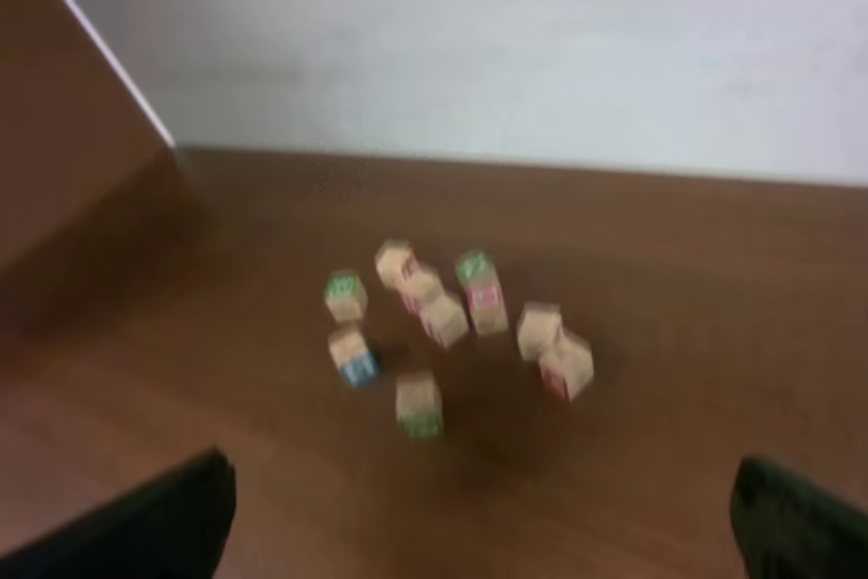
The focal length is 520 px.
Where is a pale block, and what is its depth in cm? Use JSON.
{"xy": [540, 322], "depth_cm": 43.4}
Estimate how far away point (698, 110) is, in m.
0.532
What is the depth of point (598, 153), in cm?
62.0
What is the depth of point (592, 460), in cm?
37.2
